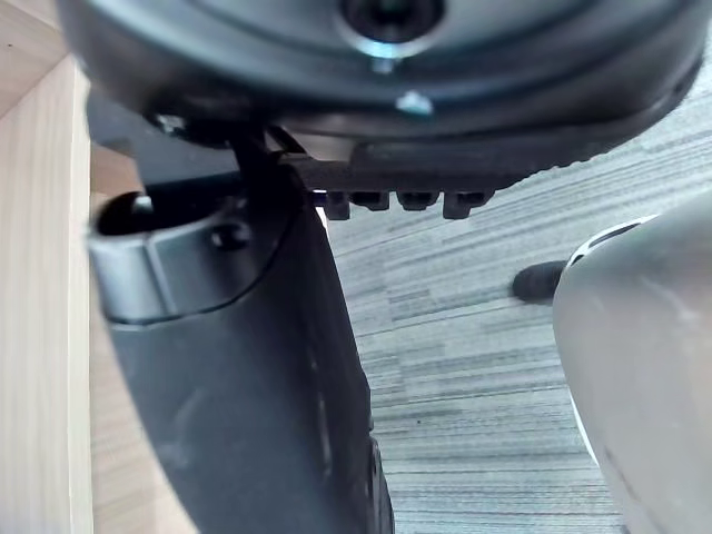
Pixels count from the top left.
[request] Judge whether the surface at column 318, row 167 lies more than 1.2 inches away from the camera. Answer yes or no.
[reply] Yes.
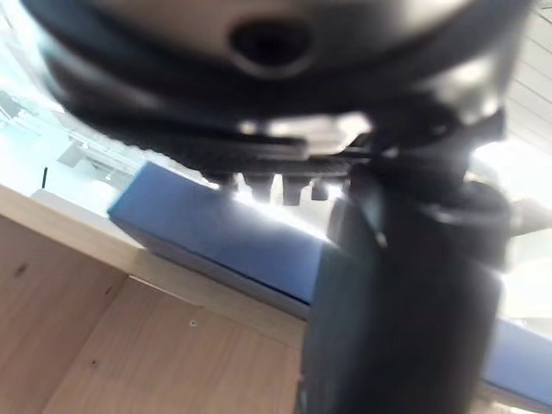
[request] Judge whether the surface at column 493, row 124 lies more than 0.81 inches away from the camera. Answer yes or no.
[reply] Yes.
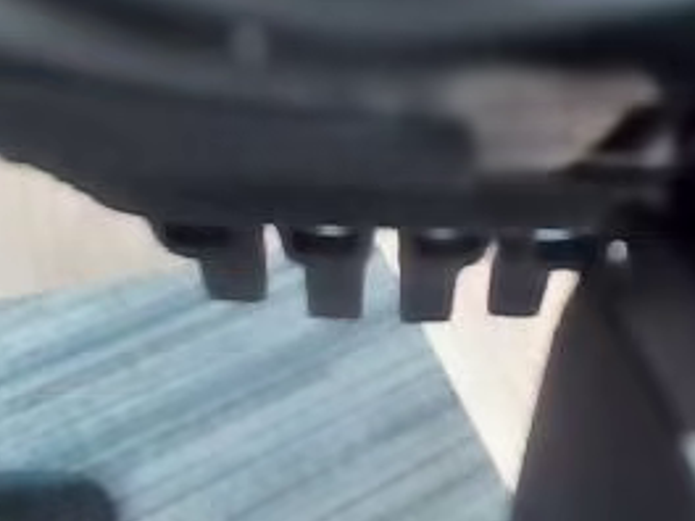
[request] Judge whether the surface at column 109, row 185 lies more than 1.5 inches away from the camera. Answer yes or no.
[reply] Yes.
